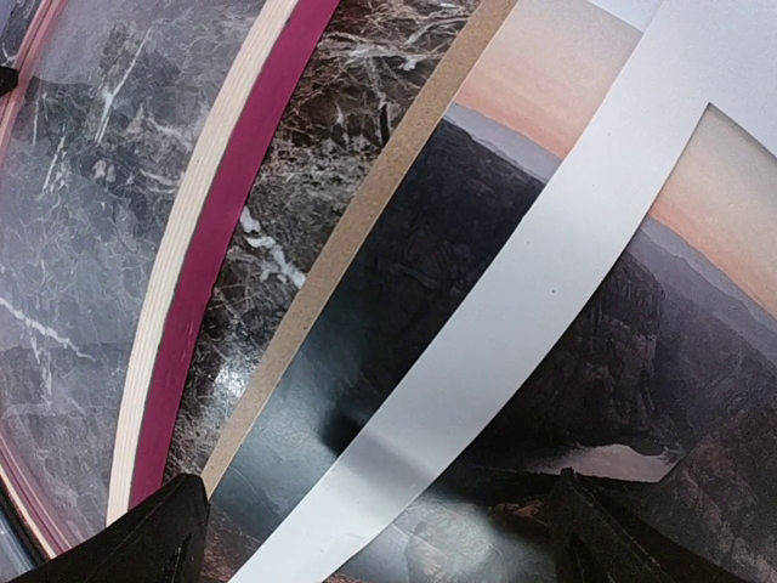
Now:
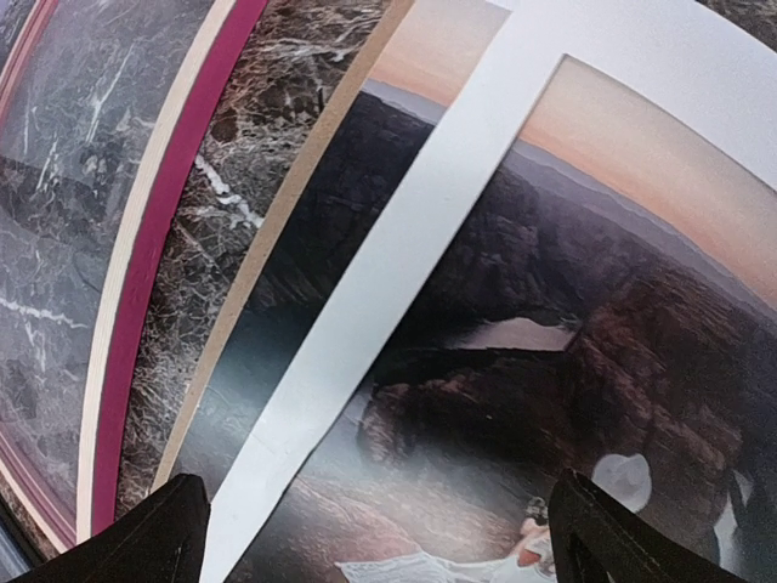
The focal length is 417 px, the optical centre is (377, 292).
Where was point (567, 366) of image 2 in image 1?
[658, 498]
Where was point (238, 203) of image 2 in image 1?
[271, 248]
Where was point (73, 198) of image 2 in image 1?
[80, 207]
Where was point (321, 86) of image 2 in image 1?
[384, 103]
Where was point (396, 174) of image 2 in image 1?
[487, 244]
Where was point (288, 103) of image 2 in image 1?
[339, 121]
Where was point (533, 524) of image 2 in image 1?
out of view
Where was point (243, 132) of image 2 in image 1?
[279, 154]
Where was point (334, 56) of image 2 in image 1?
[403, 63]
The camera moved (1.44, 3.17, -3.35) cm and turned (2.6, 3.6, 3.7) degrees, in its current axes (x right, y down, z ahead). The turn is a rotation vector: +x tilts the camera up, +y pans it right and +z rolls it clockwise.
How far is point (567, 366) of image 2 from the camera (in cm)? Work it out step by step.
In image 1: (658, 498)
Lens distortion: too large to triangulate
Estimated depth ≈ 12.1 cm
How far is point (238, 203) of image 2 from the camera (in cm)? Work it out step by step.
In image 1: (271, 248)
Lens distortion: too large to triangulate
Estimated depth ≈ 16.6 cm
